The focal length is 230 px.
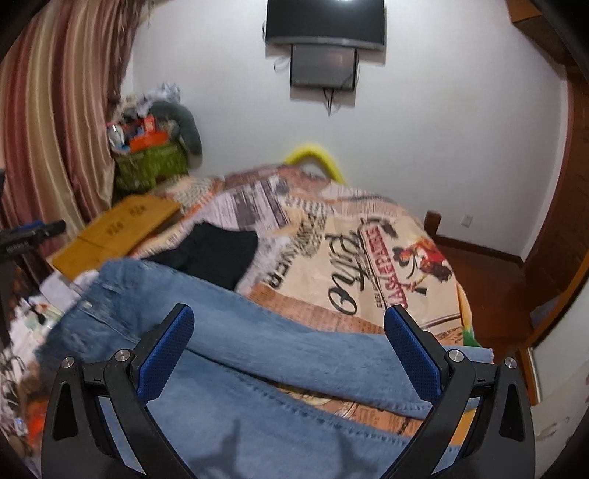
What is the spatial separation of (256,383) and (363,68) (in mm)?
1562

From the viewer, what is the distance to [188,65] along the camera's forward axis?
1213mm

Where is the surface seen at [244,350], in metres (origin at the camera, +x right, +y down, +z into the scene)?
(-0.056, 0.137, 0.270)

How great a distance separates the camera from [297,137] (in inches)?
55.46

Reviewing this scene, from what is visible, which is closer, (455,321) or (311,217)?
(455,321)

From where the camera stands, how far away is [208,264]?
0.501 m

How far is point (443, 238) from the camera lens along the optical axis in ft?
4.874

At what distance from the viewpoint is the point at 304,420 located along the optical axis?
20.9 centimetres

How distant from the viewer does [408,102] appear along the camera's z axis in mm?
1071

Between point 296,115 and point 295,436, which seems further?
point 296,115

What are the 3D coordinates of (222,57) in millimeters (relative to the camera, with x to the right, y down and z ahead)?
(-457, -1322, 1152)

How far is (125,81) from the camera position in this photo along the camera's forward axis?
1.254 meters

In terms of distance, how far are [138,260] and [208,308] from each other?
0.251m

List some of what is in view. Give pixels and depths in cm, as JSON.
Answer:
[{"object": "bed", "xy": [368, 236], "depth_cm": 56.5}]

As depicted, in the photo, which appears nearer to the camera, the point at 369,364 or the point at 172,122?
the point at 369,364

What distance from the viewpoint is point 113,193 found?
1.384m

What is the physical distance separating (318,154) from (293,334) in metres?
1.341

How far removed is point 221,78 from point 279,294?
1593mm
